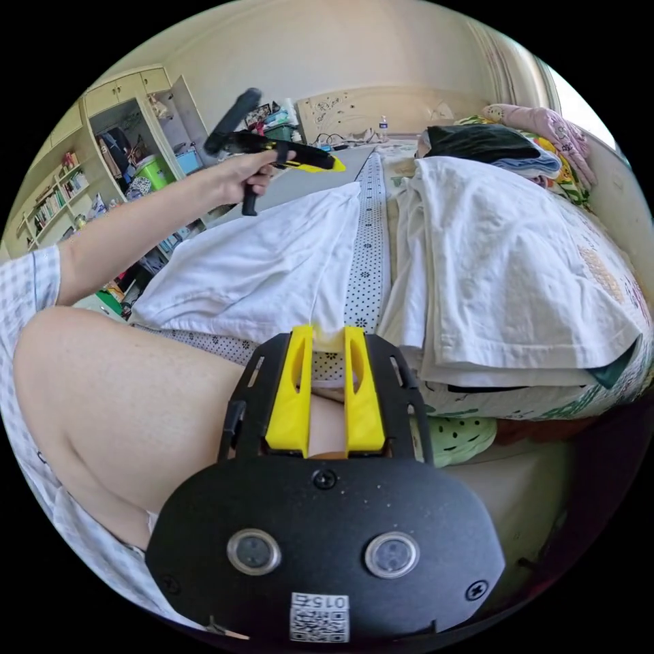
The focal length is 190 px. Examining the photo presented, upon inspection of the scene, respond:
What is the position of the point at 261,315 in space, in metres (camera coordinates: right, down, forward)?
(-0.104, -0.030, 0.289)

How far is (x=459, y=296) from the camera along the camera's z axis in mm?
212

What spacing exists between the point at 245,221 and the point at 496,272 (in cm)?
75.8

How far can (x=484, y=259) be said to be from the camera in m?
0.21

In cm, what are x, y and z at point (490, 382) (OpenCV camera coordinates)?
(20.8, 6.2, 19.1)

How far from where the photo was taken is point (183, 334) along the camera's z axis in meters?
0.34

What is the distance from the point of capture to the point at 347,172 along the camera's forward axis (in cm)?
78.4

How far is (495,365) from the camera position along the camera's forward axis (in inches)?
7.07

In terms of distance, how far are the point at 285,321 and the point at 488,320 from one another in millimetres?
278

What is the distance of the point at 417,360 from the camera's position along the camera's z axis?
234mm

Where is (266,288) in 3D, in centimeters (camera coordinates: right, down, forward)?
(-10.9, -8.0, 32.4)

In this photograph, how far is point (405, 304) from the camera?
244 millimetres

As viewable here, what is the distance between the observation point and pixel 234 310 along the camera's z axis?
1.001ft

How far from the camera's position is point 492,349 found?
185mm

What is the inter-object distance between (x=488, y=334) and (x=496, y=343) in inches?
0.65

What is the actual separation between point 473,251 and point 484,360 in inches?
6.37
